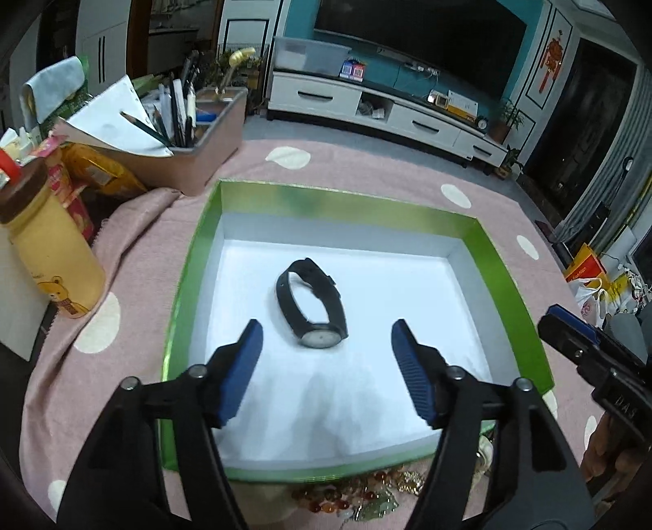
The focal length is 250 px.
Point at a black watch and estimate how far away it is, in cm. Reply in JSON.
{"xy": [313, 335], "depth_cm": 17.7}
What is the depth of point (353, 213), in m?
0.231
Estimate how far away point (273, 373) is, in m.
0.171
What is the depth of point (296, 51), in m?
1.182
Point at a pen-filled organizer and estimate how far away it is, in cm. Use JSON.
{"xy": [186, 172], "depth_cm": 25.1}
